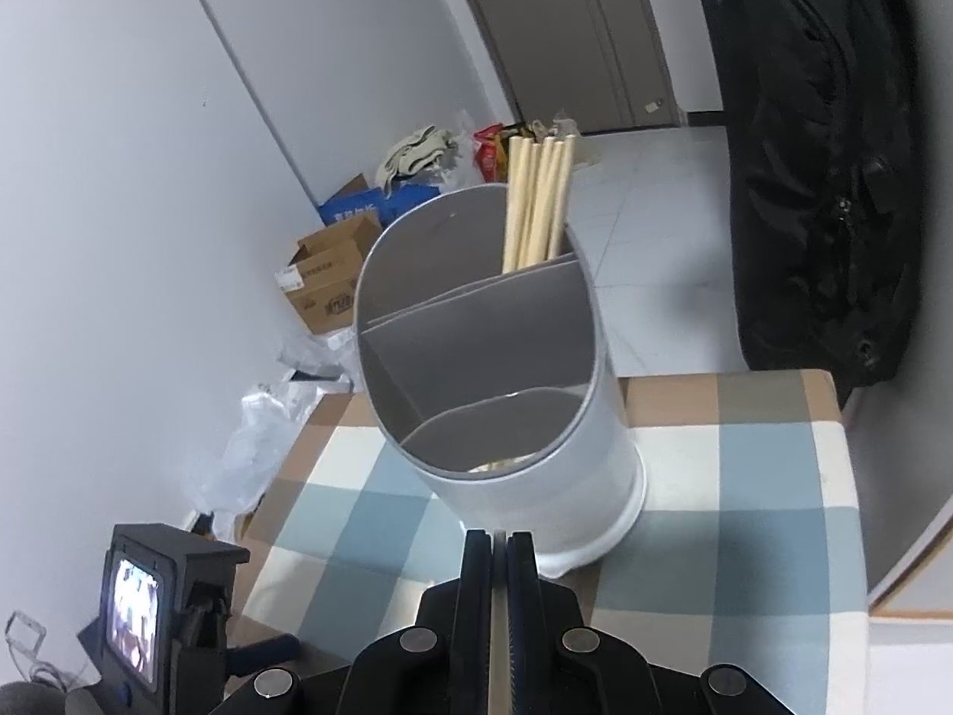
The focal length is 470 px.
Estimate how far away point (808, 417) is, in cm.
25.7
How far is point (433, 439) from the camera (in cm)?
20.3
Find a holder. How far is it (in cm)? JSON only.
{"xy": [487, 381], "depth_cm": 23.3}
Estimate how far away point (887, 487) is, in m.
0.343
